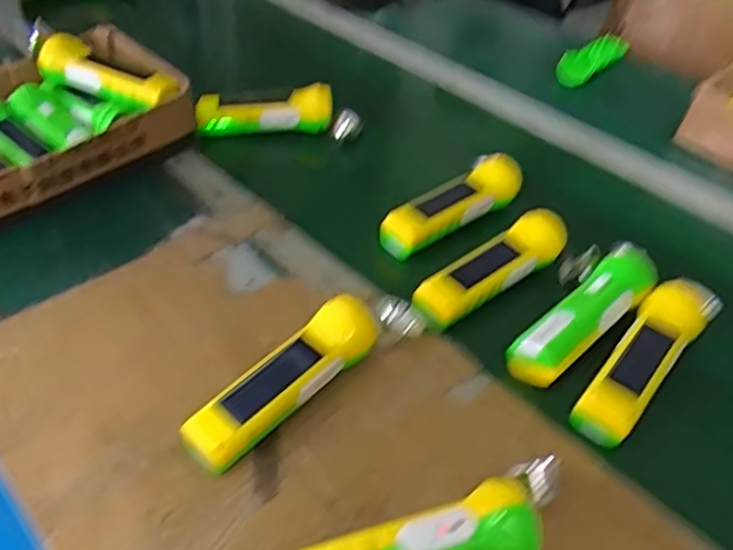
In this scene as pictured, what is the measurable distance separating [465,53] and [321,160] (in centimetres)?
93.3

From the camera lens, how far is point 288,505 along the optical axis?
44.5 centimetres

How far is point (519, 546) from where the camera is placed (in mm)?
405

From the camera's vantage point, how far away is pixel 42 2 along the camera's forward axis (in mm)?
1038

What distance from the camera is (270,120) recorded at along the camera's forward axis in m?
0.78

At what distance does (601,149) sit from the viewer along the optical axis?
0.92 metres

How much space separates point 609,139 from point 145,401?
0.74m

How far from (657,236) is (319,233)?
0.48 m

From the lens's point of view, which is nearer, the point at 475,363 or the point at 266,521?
the point at 266,521

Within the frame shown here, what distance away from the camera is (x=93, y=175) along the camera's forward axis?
66.0cm

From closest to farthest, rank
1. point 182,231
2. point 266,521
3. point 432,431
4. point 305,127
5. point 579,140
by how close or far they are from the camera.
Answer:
point 266,521
point 432,431
point 182,231
point 305,127
point 579,140

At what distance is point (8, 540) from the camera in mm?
1218

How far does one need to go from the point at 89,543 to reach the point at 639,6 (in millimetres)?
1415

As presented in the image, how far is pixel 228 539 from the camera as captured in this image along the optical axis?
0.42m

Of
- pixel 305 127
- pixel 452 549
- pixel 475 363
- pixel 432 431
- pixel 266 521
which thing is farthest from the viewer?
pixel 305 127

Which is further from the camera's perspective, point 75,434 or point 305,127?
point 305,127

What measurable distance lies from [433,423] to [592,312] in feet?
0.59

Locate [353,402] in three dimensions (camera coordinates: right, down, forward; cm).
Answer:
(-1.1, 10.2, 51.4)

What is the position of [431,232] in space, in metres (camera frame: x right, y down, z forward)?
(0.065, -0.044, 0.659)

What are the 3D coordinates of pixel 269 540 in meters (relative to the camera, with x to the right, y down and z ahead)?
(-0.065, 0.177, 0.425)

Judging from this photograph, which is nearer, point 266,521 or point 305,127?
point 266,521

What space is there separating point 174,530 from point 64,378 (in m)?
0.16

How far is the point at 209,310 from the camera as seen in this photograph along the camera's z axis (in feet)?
1.89
